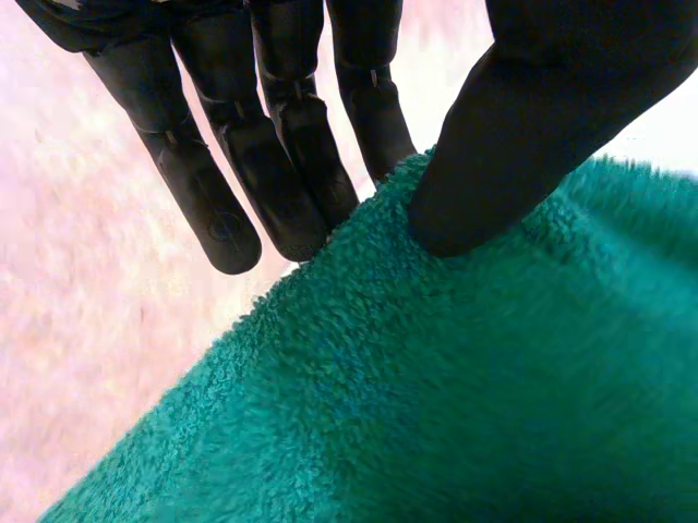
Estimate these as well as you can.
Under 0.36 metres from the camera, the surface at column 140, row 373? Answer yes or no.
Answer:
No.
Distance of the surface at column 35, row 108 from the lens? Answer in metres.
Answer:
It's about 0.467 metres away.
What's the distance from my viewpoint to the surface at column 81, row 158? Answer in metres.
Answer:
About 0.489 metres from the camera.
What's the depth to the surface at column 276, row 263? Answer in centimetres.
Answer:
60.5 centimetres from the camera.
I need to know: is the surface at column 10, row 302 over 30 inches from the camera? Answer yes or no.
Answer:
No.
